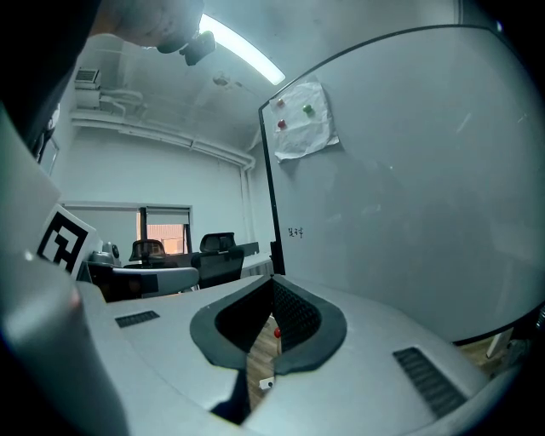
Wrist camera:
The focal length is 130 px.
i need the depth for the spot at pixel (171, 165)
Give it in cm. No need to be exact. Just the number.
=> 181
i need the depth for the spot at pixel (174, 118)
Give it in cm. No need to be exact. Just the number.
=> 174
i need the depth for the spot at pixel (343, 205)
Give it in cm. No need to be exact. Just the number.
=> 27
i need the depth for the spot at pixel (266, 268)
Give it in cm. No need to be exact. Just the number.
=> 278
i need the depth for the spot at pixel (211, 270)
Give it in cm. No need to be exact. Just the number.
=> 100
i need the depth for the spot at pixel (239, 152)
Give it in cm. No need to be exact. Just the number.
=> 251
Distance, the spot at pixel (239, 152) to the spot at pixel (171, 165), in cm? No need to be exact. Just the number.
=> 134
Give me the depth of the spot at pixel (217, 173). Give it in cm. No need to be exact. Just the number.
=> 244
